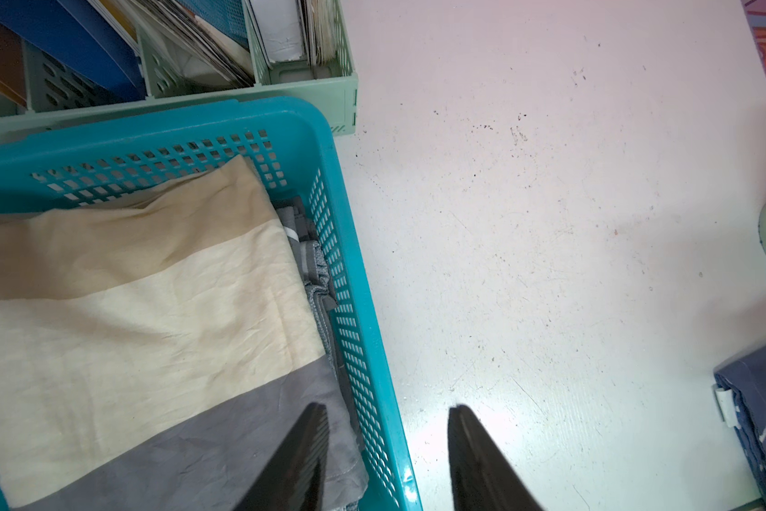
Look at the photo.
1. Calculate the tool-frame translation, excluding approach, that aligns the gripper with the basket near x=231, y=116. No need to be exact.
left 11 centimetres / up 7 centimetres
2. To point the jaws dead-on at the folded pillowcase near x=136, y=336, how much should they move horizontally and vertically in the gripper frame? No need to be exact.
left 18 centimetres / down 7 centimetres
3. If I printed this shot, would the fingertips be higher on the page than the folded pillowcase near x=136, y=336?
no
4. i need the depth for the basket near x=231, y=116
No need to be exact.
roughly 22 centimetres
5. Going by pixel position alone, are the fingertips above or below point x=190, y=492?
above
